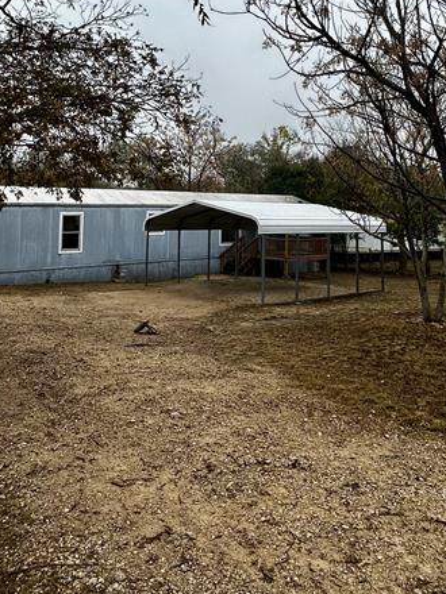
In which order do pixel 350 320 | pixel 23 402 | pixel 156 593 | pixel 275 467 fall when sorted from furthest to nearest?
pixel 350 320 > pixel 23 402 > pixel 275 467 > pixel 156 593

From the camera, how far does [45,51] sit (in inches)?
251

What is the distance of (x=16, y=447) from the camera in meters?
5.03

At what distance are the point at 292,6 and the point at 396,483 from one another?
16.4ft

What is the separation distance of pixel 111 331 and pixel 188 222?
27.4ft

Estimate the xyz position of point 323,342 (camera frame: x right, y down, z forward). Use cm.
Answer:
(163, 59, 954)

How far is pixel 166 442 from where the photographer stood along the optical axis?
5261mm

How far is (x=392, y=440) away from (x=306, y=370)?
2.39 m

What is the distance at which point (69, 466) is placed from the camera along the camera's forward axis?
15.4 feet

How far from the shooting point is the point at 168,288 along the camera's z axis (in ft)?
57.0

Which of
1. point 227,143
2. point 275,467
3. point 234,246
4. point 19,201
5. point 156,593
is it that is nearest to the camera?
point 156,593

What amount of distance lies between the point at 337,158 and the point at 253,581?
941 cm

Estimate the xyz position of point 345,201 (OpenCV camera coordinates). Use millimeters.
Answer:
(4248, -3501, 19177)

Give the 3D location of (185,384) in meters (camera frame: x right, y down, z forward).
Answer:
(-0.46, 0.92, 7.06)

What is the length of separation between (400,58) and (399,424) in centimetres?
393

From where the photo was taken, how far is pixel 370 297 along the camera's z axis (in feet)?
51.5

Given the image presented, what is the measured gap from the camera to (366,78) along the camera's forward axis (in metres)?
7.28

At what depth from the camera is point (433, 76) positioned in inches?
251

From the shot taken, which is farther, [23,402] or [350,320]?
[350,320]

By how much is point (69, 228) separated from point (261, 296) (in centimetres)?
694

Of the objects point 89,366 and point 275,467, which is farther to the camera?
point 89,366

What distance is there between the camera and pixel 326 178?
21570 millimetres

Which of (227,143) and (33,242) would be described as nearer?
(33,242)
